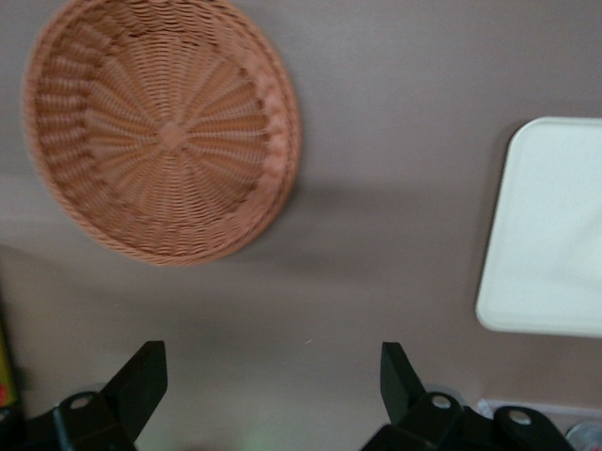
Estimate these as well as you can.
The z-distance from the camera to the tray at pixel (555,234) is 44.1 cm.
The picture puts the basket at pixel (159,131) at a depth of 42.3 cm.
Pixel (361,213) lies at roughly 45.0 cm from the camera.
Relative to the camera, pixel (458,411) sits at a depth of 10.0 cm.
The basket at pixel (159,131) and the tray at pixel (555,234) are 49.0 cm apart.
In the comparison between pixel (367,85) and pixel (324,311), the closer to the camera is pixel (367,85).
In terms of distance to the camera, between pixel (188,403) and pixel (535,233) the larger belongs to pixel (188,403).
From where the picture was taken, pixel (173,328) is about 51.9 cm away.
